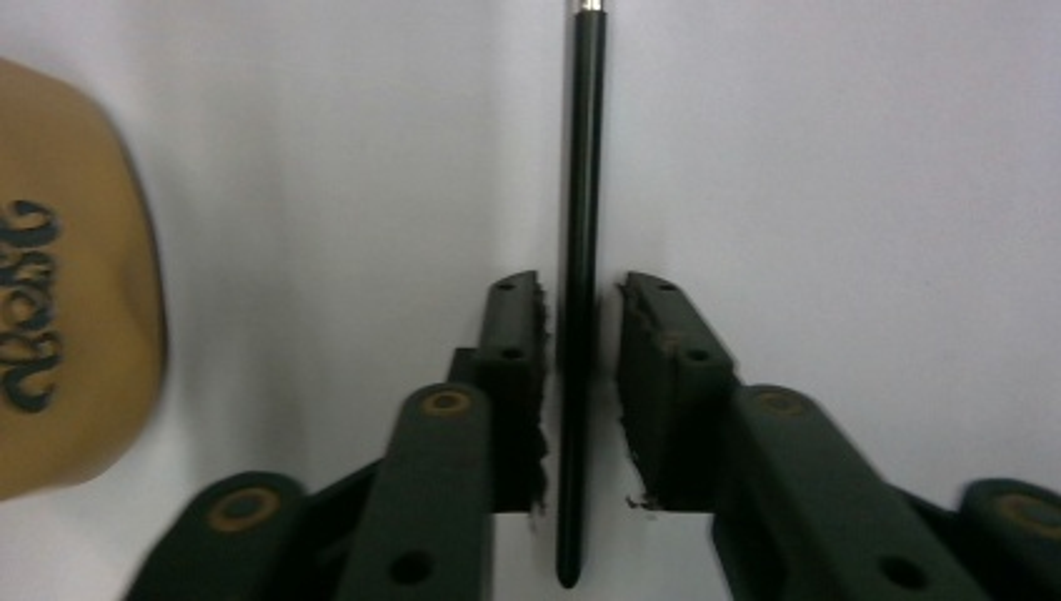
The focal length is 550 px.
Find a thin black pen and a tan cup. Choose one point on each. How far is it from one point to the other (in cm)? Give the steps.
Thin black pen: pixel (581, 251), depth ≈ 10.3 cm
Tan cup: pixel (68, 274), depth ≈ 9.0 cm
Gap in the image plane ≈ 8.7 cm
Depth gap = 10.3 − 9.0 = 1.3 cm
Straight-line distance = √(gap in the image plane² + depth gap²) = √(8.7² + 1.3²) = 8.8 cm
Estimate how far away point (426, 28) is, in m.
0.100
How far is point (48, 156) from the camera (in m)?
0.090
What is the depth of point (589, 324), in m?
0.103
